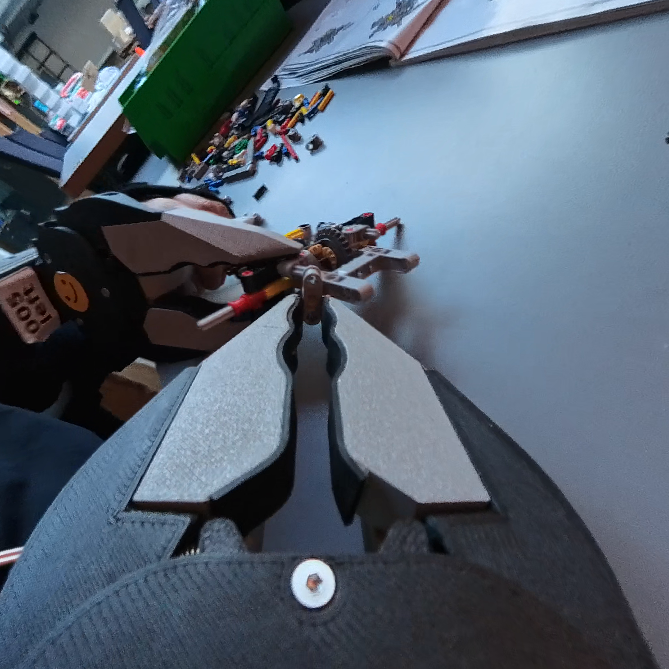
### Depth order question: does point (493, 366) come after point (417, 100) going away from the camera? Reply YES or NO.
NO

### Estimate how far point (493, 366) lies from point (417, 100) in the physical scene.
21.7 cm

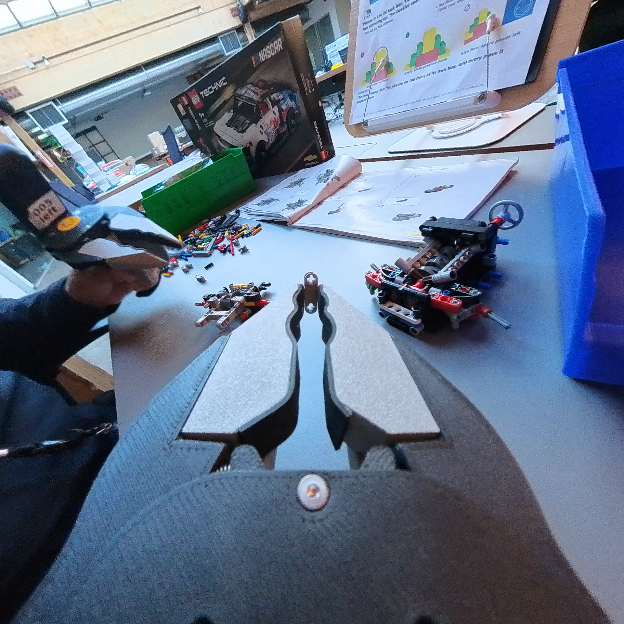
### Depth order question: does point (10, 239) come after point (0, 597) going away from the camera? Reply YES or NO.
YES

### Estimate how far point (517, 339) lies from point (0, 597) in the physical scene.
41.4 cm

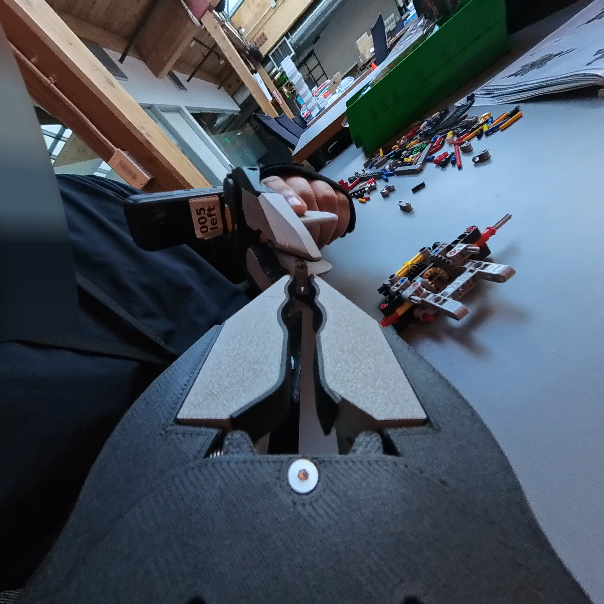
### Depth order question: does point (113, 543) come after point (597, 594) going away from the camera? Reply YES or NO.
NO

### Estimate how far point (597, 594) lies from point (498, 298) in the physical scene.
12.7 cm

